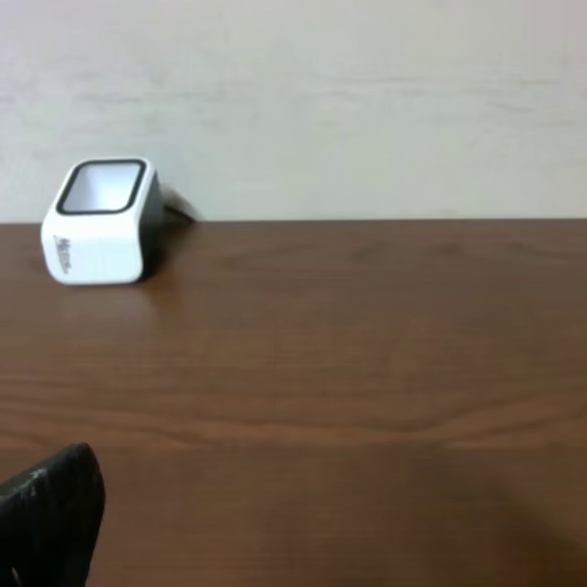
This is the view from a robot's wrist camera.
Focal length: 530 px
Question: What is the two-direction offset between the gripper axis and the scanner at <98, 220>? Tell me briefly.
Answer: Shift 230 millimeters to the left and 63 millimeters down.

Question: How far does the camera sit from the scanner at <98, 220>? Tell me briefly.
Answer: 458 millimeters.

